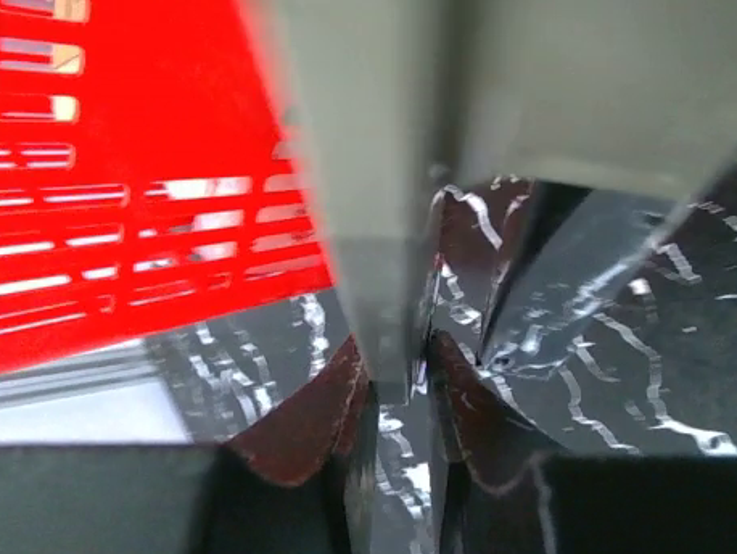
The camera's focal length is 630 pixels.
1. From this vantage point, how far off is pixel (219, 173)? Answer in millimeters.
245 mm.
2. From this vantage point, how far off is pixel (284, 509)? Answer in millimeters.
46 mm.
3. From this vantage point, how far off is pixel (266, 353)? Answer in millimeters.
499 mm.
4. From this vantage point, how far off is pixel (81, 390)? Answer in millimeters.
669 mm.
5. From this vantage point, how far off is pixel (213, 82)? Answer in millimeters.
223 mm.
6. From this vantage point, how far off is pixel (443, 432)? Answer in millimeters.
88 mm.
